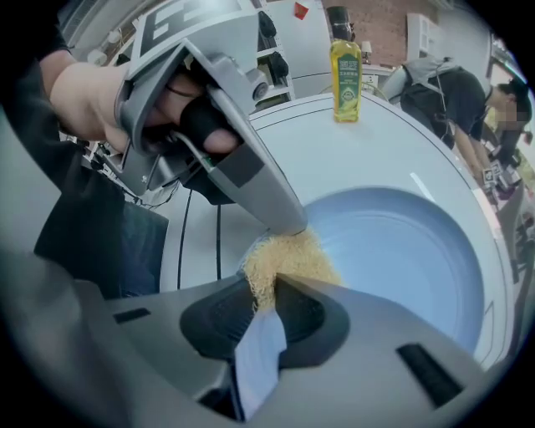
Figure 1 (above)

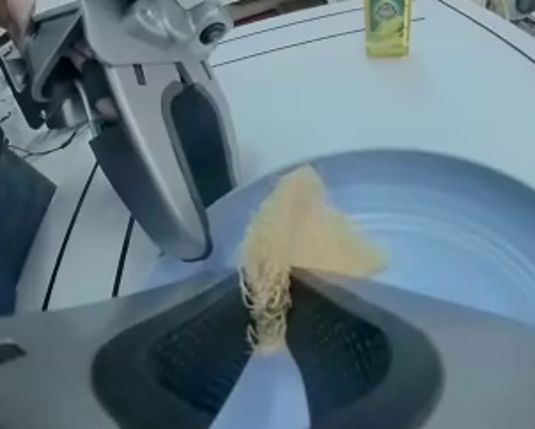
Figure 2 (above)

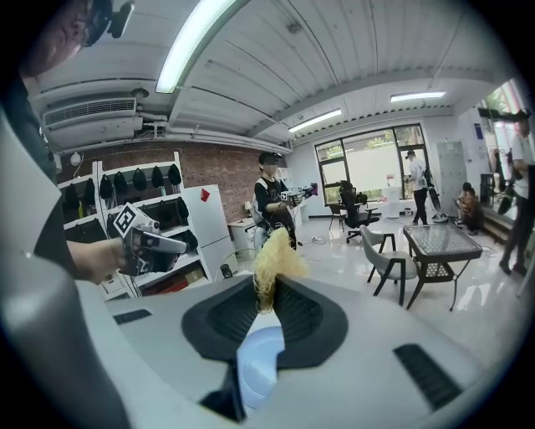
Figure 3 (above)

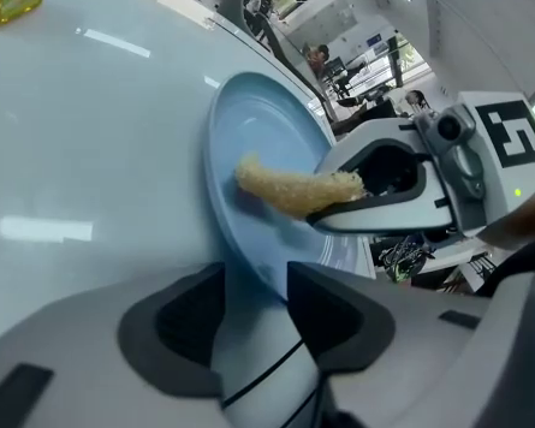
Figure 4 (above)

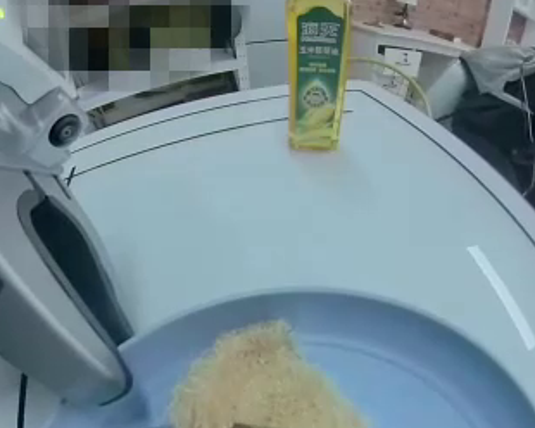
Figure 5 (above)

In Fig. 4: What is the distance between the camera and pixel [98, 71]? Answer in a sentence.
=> The picture puts pixel [98, 71] at a depth of 6.7 cm.
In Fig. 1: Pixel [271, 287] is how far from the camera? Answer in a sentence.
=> Pixel [271, 287] sits 9.5 cm from the camera.
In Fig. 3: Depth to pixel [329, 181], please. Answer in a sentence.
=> In camera coordinates, pixel [329, 181] has a depth of 393.7 cm.
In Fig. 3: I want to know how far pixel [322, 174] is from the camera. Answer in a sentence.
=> From where the picture was taken, pixel [322, 174] is about 397.4 cm away.
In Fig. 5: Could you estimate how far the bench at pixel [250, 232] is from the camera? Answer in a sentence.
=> Seen from the camera, the bench at pixel [250, 232] lies at a depth of 19.6 cm.
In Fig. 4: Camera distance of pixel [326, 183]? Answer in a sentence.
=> The z-distance from the camera to pixel [326, 183] is 10.9 cm.
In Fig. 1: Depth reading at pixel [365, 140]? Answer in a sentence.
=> The distance between the lens and pixel [365, 140] is 16.4 cm.
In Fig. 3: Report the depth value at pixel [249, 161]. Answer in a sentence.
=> As far as I can tell, pixel [249, 161] is 316.5 cm from the camera.
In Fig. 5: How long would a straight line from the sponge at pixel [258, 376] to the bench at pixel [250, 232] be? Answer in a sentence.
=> A string stretched from the sponge at pixel [258, 376] to the bench at pixel [250, 232] would measure 11.4 cm.
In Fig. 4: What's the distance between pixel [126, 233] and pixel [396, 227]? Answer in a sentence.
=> A string stretched from pixel [126, 233] to pixel [396, 227] would measure 16.4 cm.
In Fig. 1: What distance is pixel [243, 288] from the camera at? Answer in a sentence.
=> Pixel [243, 288] has a depth from the camera of 8.4 cm.
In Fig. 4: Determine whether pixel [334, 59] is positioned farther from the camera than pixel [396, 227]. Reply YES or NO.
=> YES.
